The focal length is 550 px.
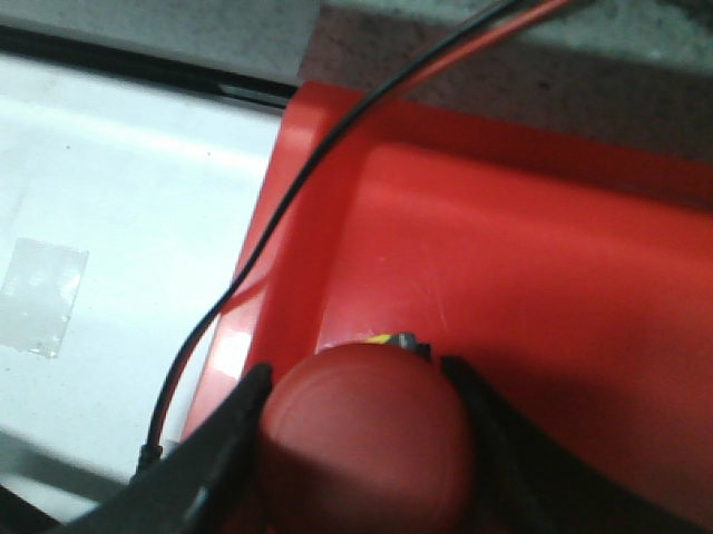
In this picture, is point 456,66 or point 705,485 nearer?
point 456,66

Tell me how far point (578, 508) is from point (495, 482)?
0.01 metres

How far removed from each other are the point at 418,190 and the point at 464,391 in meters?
0.11

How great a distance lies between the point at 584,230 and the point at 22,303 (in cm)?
20.2

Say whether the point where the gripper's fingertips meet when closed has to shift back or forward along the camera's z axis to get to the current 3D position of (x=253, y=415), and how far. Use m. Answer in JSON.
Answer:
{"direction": "back", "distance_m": 0.025}

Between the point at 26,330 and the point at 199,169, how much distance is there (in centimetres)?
8.7

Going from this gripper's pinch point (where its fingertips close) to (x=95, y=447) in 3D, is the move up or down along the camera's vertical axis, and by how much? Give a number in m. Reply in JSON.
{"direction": "down", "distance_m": 0.035}

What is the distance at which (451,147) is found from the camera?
18.5 cm

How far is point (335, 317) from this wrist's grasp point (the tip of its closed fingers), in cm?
7.3

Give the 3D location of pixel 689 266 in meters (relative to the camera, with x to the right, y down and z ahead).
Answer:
(0.108, 0.004, 0.178)

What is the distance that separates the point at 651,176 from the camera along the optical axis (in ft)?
0.53

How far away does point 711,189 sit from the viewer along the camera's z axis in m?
0.16

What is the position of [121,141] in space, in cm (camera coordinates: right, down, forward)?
(-8.8, -4.3, 21.2)

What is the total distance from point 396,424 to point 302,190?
0.322 feet

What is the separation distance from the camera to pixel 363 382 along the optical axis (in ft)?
0.28

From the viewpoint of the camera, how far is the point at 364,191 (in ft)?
0.64

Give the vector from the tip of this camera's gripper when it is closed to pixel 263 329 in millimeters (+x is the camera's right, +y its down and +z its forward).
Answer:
(-30, -9, 47)

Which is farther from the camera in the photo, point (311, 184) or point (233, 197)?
point (233, 197)

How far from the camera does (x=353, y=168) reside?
0.19 meters

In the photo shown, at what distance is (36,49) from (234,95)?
0.09 m

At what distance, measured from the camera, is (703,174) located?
0.489 ft

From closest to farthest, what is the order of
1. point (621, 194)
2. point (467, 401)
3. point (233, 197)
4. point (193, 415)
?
1. point (467, 401)
2. point (193, 415)
3. point (621, 194)
4. point (233, 197)

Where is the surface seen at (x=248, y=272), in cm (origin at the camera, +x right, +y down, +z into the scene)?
(-2.9, 0.5, 15.5)

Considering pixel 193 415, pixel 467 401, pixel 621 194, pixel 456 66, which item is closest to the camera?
pixel 467 401

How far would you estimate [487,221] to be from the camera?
188 mm

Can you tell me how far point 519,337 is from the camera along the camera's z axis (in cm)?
18.0

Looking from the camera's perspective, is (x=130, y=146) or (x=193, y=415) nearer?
(x=193, y=415)
